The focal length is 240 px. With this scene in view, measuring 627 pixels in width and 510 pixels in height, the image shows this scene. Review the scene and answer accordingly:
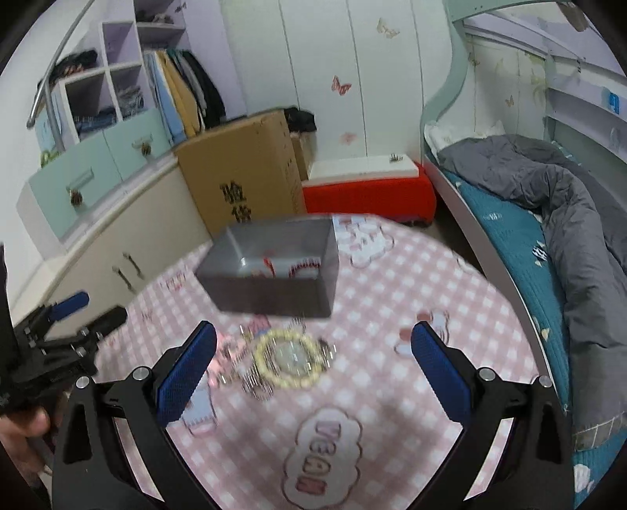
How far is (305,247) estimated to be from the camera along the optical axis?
1.001 feet

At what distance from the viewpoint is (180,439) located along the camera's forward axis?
0.158m

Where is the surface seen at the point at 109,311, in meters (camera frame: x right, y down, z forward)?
(-0.163, 0.045, 0.139)

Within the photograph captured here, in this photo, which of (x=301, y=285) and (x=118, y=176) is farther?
(x=118, y=176)

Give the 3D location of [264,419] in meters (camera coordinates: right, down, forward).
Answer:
(-0.042, 0.143, 0.174)

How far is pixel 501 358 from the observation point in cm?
16.3

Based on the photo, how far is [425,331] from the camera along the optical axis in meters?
0.095

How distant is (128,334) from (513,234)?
1085 millimetres

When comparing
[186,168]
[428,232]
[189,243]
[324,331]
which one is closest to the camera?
[324,331]

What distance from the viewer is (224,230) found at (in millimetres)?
298

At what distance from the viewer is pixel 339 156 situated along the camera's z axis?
151.1 cm

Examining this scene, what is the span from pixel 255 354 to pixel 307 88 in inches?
59.14

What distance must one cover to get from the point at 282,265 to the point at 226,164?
2.432 feet

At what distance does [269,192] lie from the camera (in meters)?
0.969

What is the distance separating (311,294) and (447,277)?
162 mm

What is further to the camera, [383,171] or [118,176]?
[383,171]

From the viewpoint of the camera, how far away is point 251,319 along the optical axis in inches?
10.42

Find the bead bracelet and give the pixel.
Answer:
(290,359)
